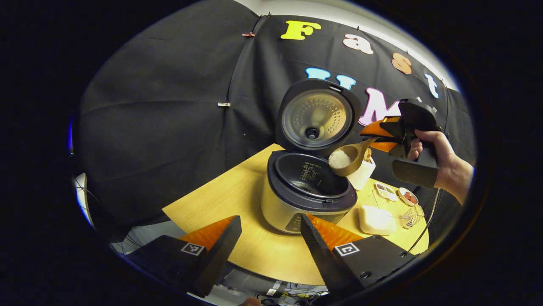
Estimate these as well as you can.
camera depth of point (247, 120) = 904mm
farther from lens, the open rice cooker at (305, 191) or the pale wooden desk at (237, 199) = The pale wooden desk
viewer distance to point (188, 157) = 725mm
